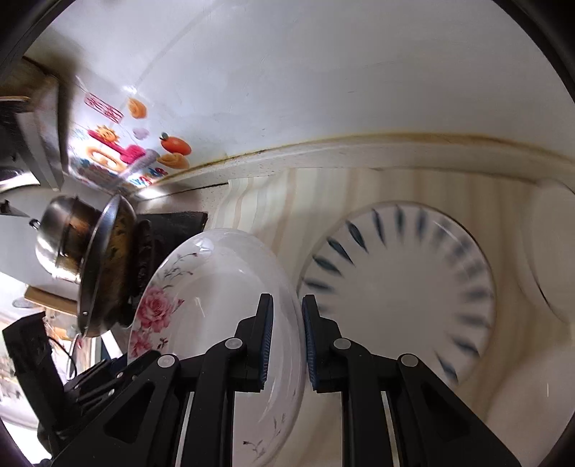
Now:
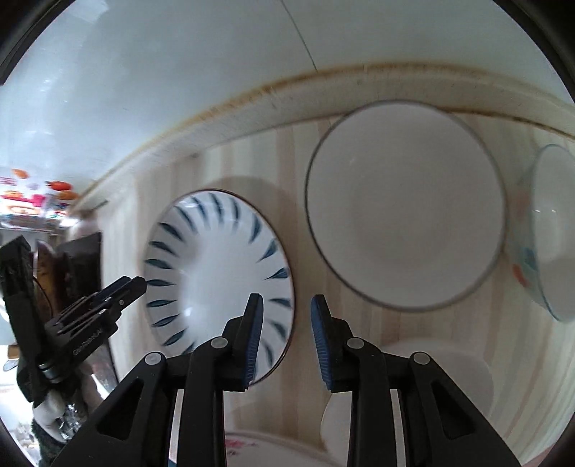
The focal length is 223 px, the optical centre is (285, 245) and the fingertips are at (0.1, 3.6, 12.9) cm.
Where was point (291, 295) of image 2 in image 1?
[491, 317]
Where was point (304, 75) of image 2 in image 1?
[501, 139]
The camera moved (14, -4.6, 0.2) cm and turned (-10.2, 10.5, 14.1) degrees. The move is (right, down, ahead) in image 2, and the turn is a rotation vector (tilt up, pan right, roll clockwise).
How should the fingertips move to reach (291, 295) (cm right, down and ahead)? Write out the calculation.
Same point in image 1: (491, 317)
Lens distortion: too large to triangulate
Depth by eye ~ 17.1 cm
Right of the camera = (x - centre x) * depth / focal length = (291 - 285) * 17.1 / 223 = 0.5 cm
Down from the camera = (y - centre y) * depth / focal length = (295 - 245) * 17.1 / 223 = 3.8 cm
From the fingertips = (right, down, depth) - fingertips = (0.5, 3.8, 17.1) - (0.1, 3.6, 12.9) = (0.4, 0.2, 4.2) cm
Is that point where the fingertips would close? no
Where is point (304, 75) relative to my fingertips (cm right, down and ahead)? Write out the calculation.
Same point in image 1: (501, 139)
Lens distortion: too large to triangulate
Depth by eye ~ 11.4 cm
Right of the camera ~ 1.2 cm
Down from the camera ~ -11.1 cm
From the fingertips = (right, down, depth) - fingertips = (1.2, -11.1, 11.4) - (0.1, 3.6, 12.9) = (1.1, -14.7, -1.5) cm
Is that point where the fingertips would close? no
